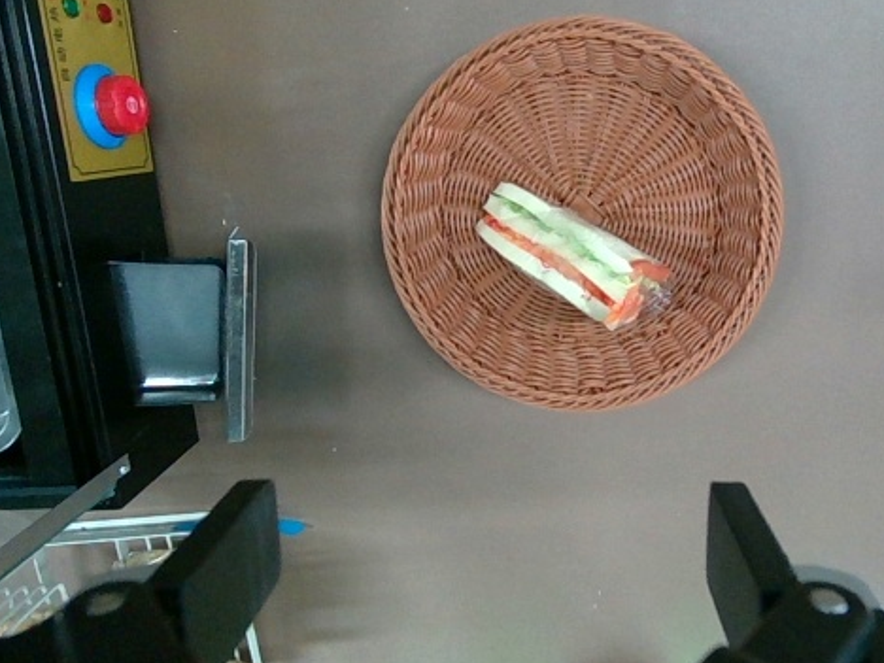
(1) Tell me how wide the round reddish-brown woven wicker basket is.
1: 13.2 cm
2: 29.3 cm
3: 43.6 cm
4: 19.7 cm
Solution: 2
